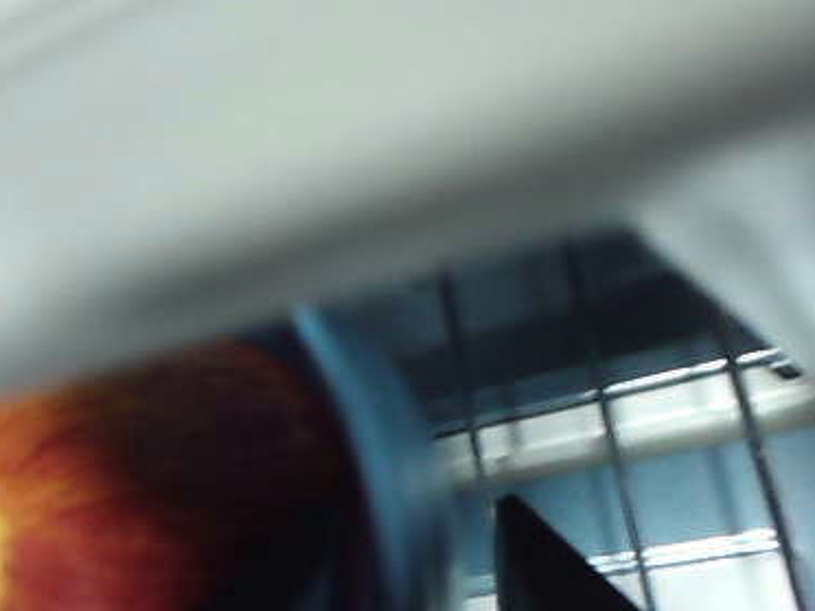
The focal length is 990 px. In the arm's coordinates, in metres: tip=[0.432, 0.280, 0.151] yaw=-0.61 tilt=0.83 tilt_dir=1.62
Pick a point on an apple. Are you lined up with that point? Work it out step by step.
Apple: pixel (20, 583)
Where the gripper would land, going straight down: (417, 532)
Gap right in the image ≈ -0.031 m
Gap up in the image ≈ -0.007 m
Image right, in the arm's axes = (cos(yaw), sin(yaw)) = (cos(-0.61), sin(-0.61)) = (0.820, -0.573)
Image up, in the arm's axes = (-sin(yaw), cos(yaw)) = (0.573, 0.820)
Move = gap right × image right + gap up × image up = -0.031 × (0.820, -0.573) + (-0.007) × (0.573, 0.820) = (-0.029, 0.012) m
Target = tip + move = (0.432, 0.280) + (-0.029, 0.012) = (0.403, 0.292) m
Distance to move = √((-0.029)² + 0.012²) = 0.031 m
Lined up (within 0.02 m)? 0.031 ≥ 0.02, so no
